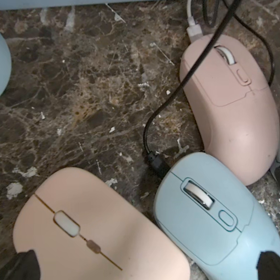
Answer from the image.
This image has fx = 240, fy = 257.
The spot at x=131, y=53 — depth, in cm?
~17.8 centimetres
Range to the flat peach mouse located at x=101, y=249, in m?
~0.133 metres
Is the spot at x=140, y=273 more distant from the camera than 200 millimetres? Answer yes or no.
No
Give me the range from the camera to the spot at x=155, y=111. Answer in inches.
~6.8 inches
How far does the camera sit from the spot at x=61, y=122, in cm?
~15.8 centimetres
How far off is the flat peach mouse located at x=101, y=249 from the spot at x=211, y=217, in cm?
~6.6 centimetres
